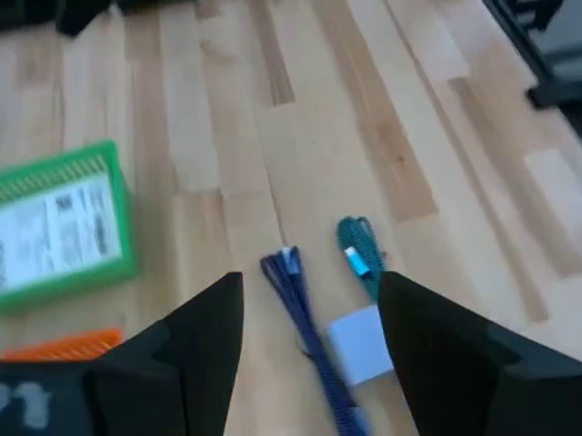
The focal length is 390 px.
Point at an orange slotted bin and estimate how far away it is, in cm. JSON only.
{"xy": [80, 346], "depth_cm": 25.4}
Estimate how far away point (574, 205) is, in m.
0.32
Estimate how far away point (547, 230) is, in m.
0.31
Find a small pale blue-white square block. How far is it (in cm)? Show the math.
Position in the image: (355, 333)
Opposite edges: (350, 315), (373, 377)
Size in the image = √((373 − 350)² + (377 − 315)²) = 66 px
Physical size ≈ 4.1 cm
Distance from the camera = focal length × physical size / size in the image = 390 × 4.1 / 66 = 24.2 cm
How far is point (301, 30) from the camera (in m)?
0.44
